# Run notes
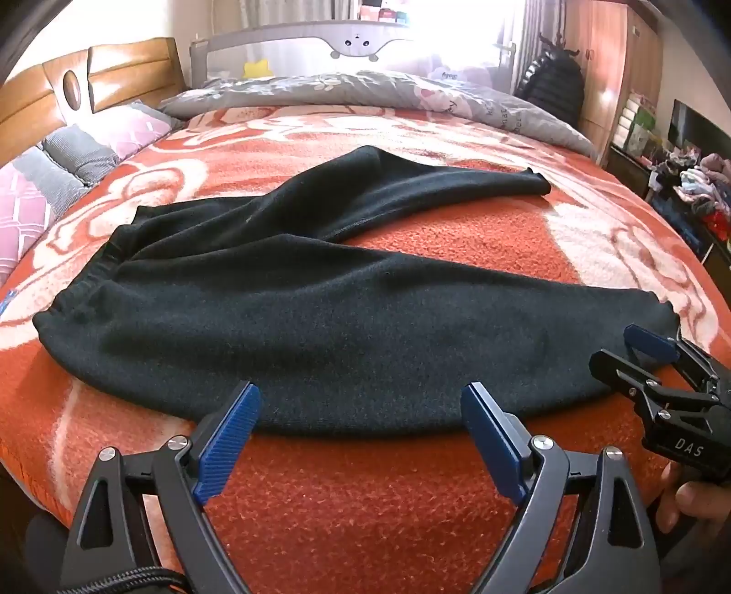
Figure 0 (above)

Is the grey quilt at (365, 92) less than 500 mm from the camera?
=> nope
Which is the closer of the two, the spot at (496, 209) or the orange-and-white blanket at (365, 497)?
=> the orange-and-white blanket at (365, 497)
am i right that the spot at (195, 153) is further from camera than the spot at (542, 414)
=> yep
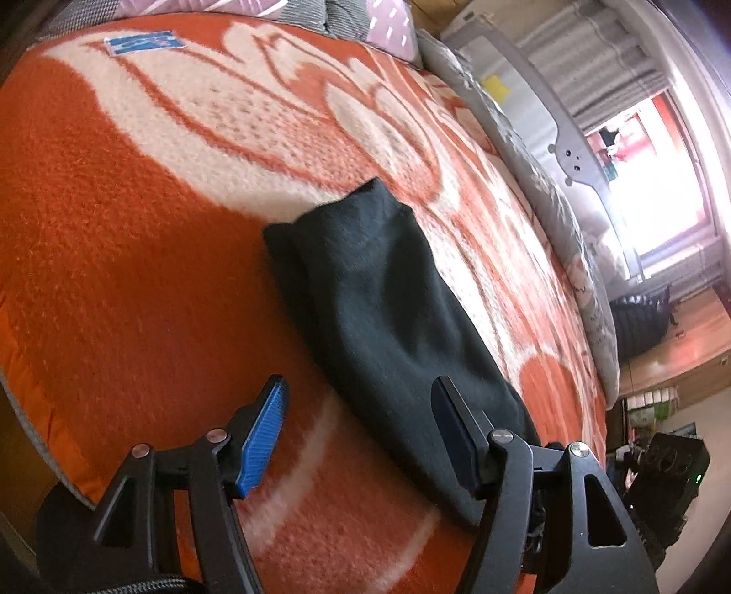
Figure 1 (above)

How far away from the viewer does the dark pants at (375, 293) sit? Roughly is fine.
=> about 164 mm
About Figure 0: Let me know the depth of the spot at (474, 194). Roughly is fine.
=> about 320 mm
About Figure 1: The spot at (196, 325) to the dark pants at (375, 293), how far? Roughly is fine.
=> about 100 mm
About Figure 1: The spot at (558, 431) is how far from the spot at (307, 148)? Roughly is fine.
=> about 588 mm
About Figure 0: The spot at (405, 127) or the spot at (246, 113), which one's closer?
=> the spot at (405, 127)
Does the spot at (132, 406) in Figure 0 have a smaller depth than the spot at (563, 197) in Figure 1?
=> yep
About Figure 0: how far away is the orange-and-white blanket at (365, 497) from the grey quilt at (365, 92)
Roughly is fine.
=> about 1065 mm
